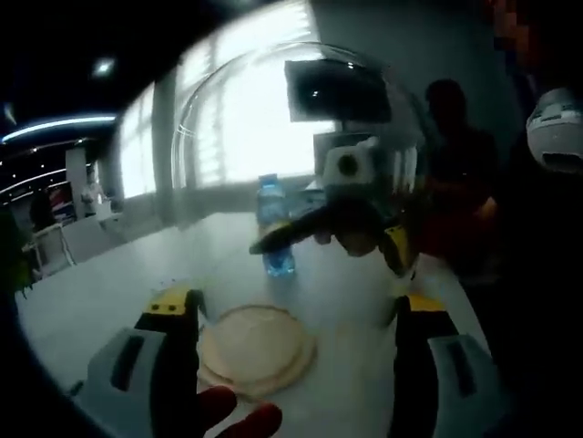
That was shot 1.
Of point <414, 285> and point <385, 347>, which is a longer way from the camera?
point <414, 285>
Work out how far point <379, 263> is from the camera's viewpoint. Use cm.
39.7 centimetres
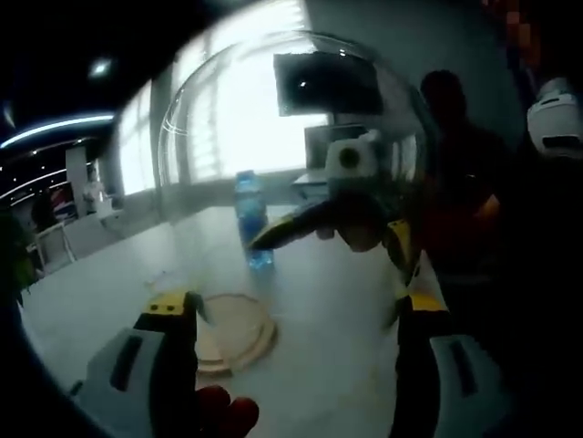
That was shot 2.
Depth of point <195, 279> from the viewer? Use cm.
38.3 centimetres
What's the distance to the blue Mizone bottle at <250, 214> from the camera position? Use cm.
38.0 centimetres
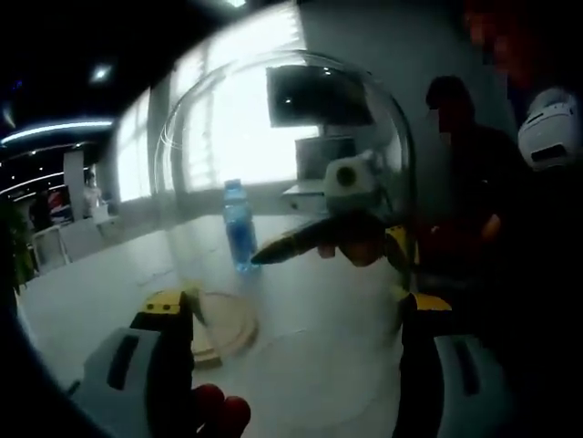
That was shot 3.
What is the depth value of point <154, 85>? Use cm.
183.9 centimetres
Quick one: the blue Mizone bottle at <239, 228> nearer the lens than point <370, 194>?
no
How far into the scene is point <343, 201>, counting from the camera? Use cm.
24.4 centimetres
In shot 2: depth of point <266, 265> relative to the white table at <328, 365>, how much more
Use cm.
25.2 centimetres
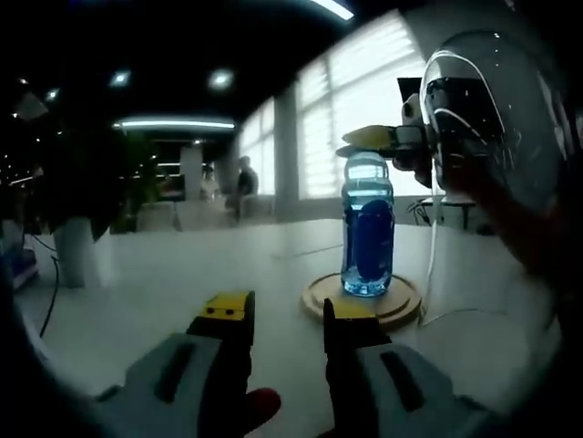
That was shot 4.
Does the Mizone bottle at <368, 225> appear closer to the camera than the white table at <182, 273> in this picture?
yes
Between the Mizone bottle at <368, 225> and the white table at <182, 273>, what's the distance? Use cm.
36.6 centimetres
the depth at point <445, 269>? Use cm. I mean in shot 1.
30.0 centimetres
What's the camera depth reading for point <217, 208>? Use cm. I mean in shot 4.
148.8 centimetres
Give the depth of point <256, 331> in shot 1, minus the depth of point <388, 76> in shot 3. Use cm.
-64.3 centimetres
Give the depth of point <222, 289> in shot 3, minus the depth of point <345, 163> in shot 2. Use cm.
12.9 centimetres
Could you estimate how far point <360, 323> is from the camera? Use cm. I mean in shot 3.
23.2 centimetres
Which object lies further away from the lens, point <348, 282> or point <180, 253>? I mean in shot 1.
point <180, 253>
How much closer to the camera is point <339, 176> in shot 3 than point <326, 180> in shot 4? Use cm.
188.6 centimetres
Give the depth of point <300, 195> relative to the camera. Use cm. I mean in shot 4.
252.5 centimetres
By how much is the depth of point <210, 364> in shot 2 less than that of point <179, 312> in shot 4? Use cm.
4.1 centimetres
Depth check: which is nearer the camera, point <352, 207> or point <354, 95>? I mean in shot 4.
point <352, 207>
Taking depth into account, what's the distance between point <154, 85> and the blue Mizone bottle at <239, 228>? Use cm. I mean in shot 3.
316.4 centimetres
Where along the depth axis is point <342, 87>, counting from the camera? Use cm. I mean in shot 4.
176.0 centimetres
